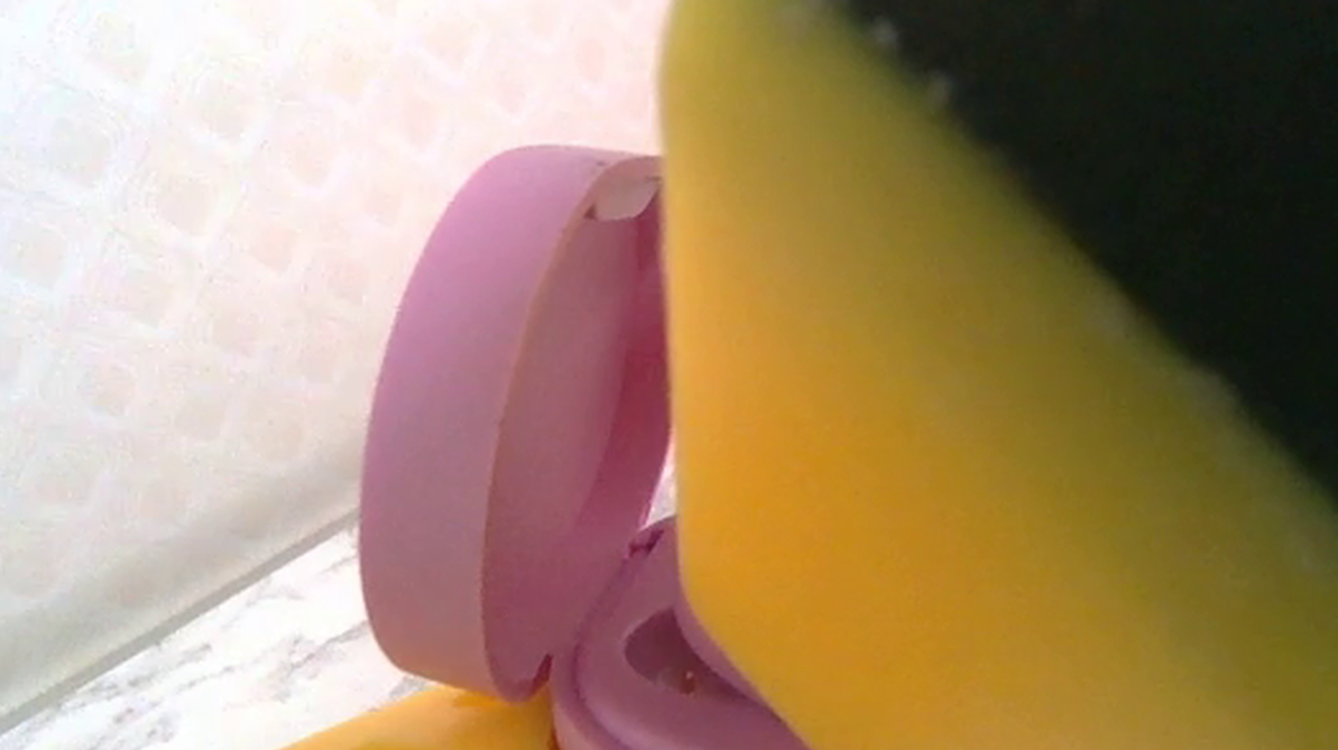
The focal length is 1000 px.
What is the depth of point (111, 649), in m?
0.505
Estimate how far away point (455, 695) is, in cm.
7.5
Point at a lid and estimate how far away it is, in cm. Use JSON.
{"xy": [463, 598], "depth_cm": 6.1}
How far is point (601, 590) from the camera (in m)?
0.079
